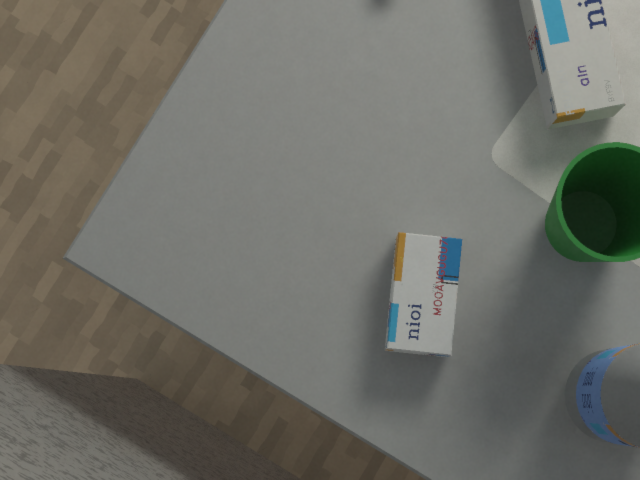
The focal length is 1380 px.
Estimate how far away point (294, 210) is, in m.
0.902
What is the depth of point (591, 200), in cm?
89.8
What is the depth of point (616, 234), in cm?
89.2
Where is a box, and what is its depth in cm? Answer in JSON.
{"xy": [423, 294], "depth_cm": 86.4}
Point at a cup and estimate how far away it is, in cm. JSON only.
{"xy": [598, 206], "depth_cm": 89.8}
